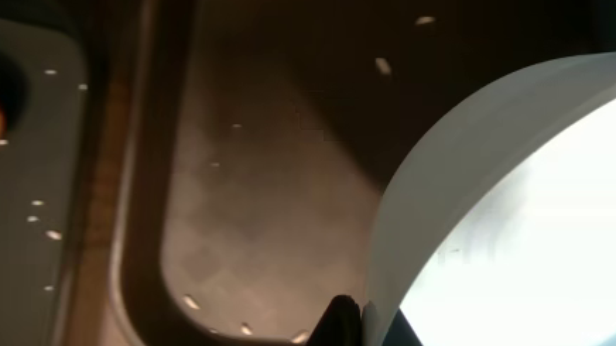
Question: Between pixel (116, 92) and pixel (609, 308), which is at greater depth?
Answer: Pixel (116, 92)

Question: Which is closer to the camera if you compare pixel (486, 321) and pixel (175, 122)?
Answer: Pixel (486, 321)

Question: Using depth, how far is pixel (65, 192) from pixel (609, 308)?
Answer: Approximately 0.178 m

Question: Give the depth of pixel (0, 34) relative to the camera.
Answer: Approximately 0.156 m

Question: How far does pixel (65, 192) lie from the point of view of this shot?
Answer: Approximately 0.167 m

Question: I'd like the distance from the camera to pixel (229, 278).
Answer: Approximately 0.179 m

